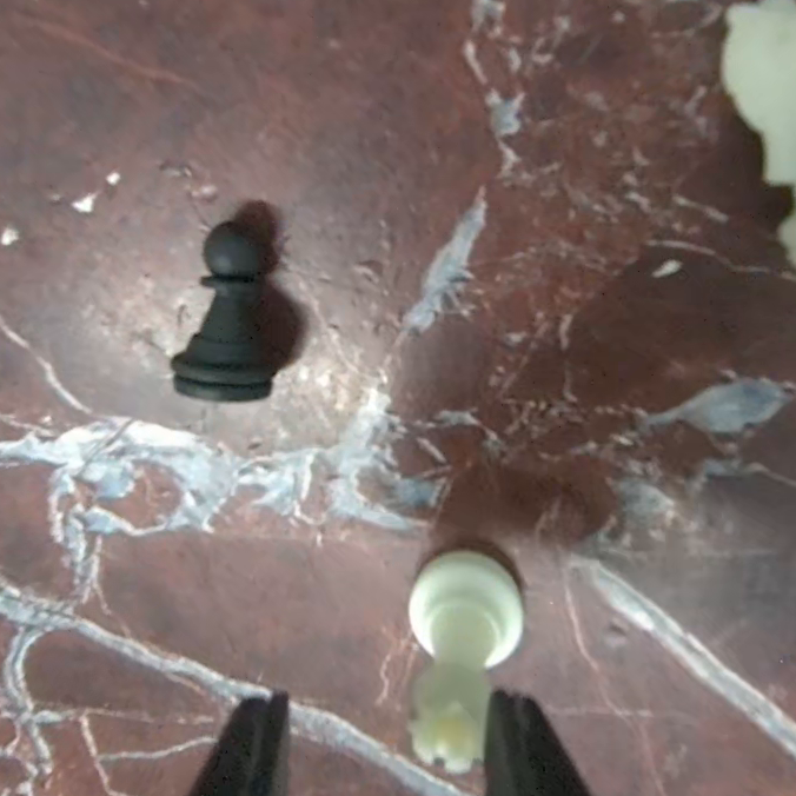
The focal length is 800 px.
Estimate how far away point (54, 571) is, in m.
0.146
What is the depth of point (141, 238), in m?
0.126
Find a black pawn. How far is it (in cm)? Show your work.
Position in the image: (225, 371)
Endpoints: (223, 224), (223, 400)
Size in pixels = 400 - 224 = 176 px
Actual size ≈ 2.4 cm
Distance = focal length * actual size / size in pixels = 800 * 2.4 / 176 = 10.9 cm
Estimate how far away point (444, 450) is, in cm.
12.5
